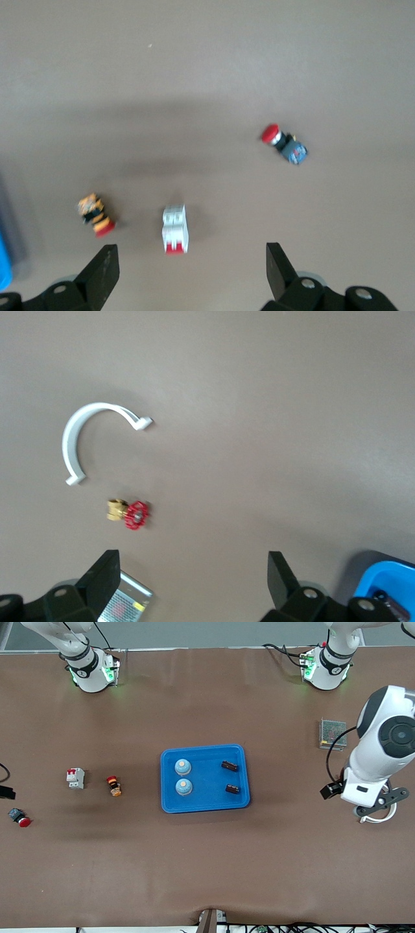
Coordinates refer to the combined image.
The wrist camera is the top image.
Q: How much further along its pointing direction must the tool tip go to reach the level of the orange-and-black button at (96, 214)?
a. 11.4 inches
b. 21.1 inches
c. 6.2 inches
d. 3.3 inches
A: a
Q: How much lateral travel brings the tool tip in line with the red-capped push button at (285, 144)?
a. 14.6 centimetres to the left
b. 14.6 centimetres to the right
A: b
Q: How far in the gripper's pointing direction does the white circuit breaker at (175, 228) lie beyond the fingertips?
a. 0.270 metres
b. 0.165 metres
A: a
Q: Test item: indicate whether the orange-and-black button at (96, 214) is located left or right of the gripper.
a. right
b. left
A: b
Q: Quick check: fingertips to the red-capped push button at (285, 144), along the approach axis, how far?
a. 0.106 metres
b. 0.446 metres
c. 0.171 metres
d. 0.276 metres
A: d
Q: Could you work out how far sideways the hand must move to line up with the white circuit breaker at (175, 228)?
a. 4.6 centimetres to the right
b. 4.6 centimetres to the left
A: b
